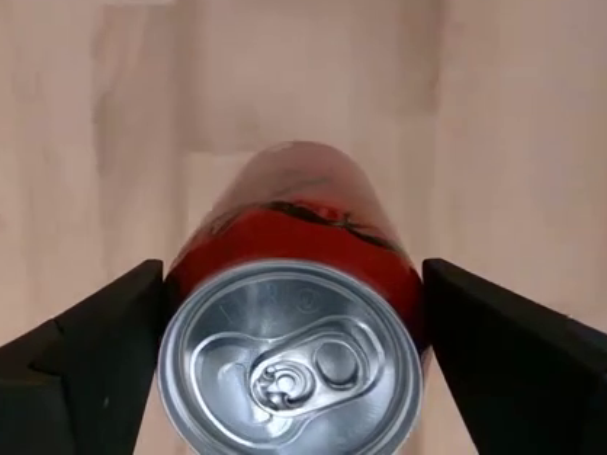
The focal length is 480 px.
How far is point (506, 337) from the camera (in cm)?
7.7
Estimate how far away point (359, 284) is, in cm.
9.0
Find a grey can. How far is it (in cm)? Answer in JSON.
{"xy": [292, 374], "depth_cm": 9.2}
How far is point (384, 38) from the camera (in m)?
0.24
